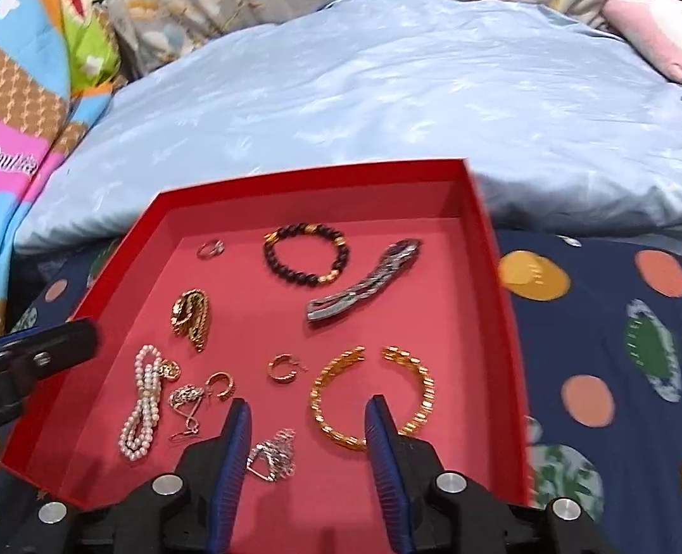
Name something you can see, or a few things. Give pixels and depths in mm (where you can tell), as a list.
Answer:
- silver watch [366, 286]: 238 mm
- gold cuff bangle [318, 402]
- silver ring [211, 249]
- gold watch [192, 319]: 238 mm
- dark bead bracelet [304, 254]
- red tray [496, 332]: 171 mm

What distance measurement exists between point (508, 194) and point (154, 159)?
0.350m

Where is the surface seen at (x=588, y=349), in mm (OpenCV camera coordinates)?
(140, 37, 186)

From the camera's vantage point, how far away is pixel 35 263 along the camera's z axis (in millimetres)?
412

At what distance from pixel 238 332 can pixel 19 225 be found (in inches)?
14.57

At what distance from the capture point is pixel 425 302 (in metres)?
0.230

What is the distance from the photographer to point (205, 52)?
0.793 m

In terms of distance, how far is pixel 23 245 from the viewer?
352 mm

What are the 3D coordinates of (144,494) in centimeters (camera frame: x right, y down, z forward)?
(-4.0, 4.5, 6.5)

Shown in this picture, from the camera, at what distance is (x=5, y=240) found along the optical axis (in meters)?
0.350

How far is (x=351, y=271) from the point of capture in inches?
10.19

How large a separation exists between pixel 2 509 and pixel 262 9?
1.116 metres

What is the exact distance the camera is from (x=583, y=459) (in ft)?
0.474

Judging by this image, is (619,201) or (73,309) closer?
(619,201)

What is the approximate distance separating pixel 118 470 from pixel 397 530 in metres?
0.179

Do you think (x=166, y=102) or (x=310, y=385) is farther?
(x=166, y=102)

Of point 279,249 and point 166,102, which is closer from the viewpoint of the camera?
point 279,249

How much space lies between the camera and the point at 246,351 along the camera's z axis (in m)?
0.224
